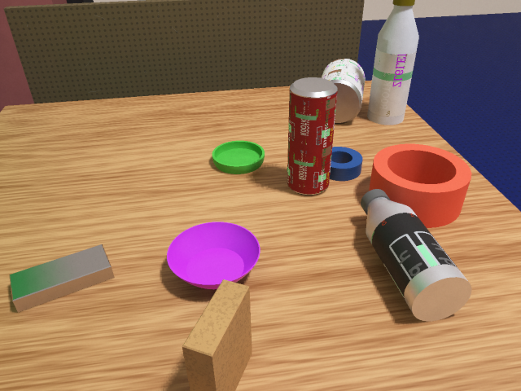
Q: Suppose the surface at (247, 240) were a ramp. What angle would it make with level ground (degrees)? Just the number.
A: 56
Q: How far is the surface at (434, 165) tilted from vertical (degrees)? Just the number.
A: 0
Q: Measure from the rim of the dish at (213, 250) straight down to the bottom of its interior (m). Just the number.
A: 0.022
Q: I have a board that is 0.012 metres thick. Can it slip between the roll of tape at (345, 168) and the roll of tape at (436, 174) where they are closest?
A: yes
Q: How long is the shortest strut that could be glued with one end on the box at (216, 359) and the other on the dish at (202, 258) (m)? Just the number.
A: 0.049
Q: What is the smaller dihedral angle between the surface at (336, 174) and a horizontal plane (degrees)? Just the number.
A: 90
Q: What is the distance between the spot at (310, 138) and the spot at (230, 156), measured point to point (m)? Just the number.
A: 0.159
